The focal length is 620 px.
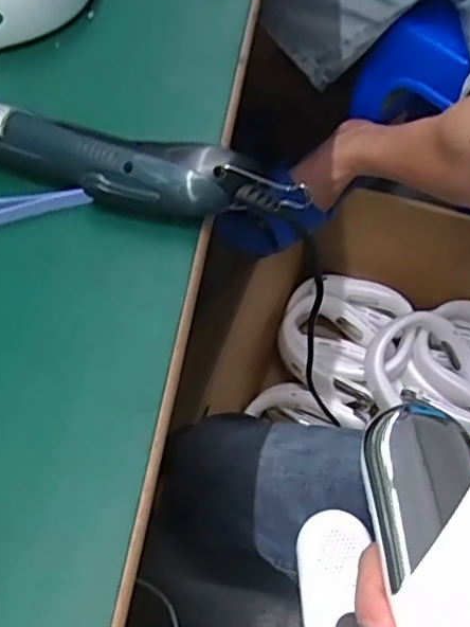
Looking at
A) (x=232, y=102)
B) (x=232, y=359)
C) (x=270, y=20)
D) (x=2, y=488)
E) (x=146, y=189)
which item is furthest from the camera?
(x=232, y=359)

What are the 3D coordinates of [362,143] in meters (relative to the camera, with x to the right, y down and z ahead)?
(0.186, -0.235, 0.935)

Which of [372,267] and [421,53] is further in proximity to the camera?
[372,267]

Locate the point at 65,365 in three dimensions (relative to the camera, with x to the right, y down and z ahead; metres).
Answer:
(-0.094, 0.032, 0.362)

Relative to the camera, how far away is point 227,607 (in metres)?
0.982

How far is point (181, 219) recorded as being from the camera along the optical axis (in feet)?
1.320

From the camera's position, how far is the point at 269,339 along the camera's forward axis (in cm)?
112.8

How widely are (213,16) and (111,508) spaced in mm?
380

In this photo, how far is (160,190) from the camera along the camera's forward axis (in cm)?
39.0

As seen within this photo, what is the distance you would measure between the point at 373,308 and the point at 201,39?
760mm

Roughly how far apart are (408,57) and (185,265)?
0.785m

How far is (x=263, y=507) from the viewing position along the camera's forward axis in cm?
53.6

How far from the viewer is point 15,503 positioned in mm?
318

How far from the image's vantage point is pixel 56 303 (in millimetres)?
385

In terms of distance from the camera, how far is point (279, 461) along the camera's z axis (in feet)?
1.792

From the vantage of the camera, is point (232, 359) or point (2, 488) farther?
point (232, 359)

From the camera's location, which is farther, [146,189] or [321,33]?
[321,33]

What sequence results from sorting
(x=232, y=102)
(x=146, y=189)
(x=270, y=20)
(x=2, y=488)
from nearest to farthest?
1. (x=2, y=488)
2. (x=146, y=189)
3. (x=232, y=102)
4. (x=270, y=20)

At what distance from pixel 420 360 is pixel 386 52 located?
1.612ft

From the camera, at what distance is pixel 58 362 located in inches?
14.35

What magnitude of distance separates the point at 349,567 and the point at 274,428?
0.222 meters

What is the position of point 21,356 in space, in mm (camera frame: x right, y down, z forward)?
(-119, 27, 368)

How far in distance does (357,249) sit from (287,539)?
28.01 inches
